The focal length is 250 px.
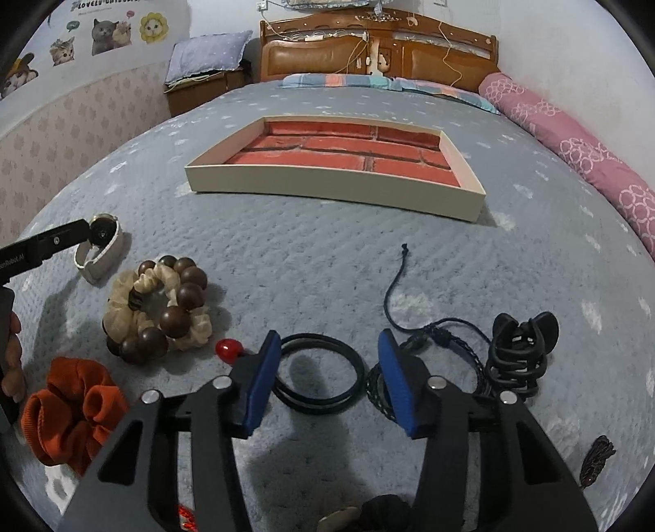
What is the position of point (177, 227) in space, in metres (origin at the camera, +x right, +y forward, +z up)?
(-0.154, 0.222, 0.042)

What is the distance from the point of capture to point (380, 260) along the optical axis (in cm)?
18.6

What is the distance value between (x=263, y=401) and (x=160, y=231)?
0.738 ft

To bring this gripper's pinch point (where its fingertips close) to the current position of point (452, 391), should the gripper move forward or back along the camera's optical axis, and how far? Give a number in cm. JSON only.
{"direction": "back", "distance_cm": 6.1}

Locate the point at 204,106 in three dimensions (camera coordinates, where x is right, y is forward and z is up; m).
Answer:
(-0.580, 0.900, 0.764)

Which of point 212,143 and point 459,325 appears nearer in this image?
point 459,325

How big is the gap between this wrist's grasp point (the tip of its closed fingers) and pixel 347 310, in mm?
31

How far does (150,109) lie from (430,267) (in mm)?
2116

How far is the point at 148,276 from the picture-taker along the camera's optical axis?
5.87 inches

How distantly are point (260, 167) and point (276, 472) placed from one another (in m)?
0.246

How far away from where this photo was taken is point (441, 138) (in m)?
0.358

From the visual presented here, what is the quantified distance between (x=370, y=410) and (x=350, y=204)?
185mm

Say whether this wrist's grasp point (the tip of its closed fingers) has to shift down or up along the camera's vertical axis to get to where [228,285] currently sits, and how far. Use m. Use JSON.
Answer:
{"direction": "up", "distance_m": 0.024}

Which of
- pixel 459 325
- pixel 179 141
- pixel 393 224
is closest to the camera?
pixel 459 325

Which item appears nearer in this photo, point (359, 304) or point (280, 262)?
point (359, 304)

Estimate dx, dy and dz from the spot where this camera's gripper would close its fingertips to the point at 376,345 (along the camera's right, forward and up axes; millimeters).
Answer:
(26, 10, -8)

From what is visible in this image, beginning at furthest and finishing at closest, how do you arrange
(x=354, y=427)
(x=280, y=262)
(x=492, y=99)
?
1. (x=492, y=99)
2. (x=280, y=262)
3. (x=354, y=427)

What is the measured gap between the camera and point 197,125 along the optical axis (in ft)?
1.849

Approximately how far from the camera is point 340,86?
110.4 centimetres

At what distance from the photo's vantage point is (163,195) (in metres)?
0.271

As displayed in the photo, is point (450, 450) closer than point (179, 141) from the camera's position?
Yes

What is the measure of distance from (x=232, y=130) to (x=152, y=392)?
1.838 ft

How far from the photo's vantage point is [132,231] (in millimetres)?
221

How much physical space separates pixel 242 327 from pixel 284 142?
0.331m

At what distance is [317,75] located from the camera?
1.145 metres

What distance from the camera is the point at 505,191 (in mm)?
280

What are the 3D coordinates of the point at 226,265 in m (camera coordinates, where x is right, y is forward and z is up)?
(-0.078, 0.183, 0.002)
